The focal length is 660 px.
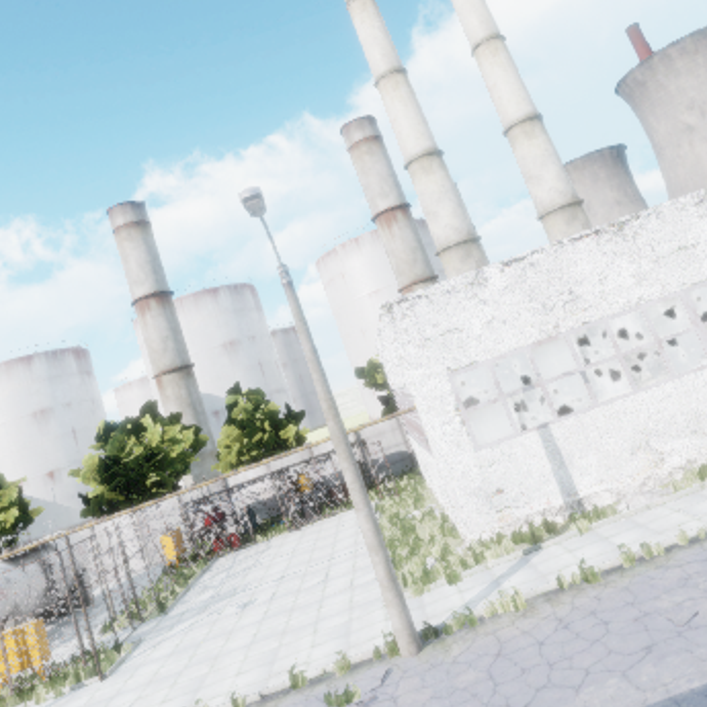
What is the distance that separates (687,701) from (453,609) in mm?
7248

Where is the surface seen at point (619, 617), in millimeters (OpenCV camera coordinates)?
(4997, 4832, 13342)

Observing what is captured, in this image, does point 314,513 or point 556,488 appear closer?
point 556,488

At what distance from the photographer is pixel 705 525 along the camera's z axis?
15849 millimetres

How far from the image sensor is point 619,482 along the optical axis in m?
20.7

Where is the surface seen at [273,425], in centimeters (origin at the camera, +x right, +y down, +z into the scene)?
(-519, 429, 4324)

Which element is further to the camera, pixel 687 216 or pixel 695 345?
pixel 695 345

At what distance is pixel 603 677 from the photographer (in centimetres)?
1155

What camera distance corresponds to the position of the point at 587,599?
14688 millimetres

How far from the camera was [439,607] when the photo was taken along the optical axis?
1738 centimetres

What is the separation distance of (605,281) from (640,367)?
54.6 feet

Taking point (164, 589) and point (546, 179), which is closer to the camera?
point (164, 589)

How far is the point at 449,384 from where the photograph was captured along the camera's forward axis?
2099cm

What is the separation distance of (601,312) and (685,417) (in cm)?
395

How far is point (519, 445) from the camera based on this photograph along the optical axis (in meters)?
20.9

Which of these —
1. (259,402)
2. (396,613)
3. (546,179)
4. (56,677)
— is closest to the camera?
(396,613)

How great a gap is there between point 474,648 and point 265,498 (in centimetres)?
2963

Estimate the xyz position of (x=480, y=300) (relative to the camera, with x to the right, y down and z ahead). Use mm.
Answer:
(4060, -1835, 21107)

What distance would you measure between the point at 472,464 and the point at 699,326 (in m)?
8.40

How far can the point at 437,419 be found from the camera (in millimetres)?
20944

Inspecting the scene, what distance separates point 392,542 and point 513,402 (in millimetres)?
11263

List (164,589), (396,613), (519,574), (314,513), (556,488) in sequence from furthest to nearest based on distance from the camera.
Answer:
(314,513)
(164,589)
(556,488)
(519,574)
(396,613)

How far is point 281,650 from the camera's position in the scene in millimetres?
18521
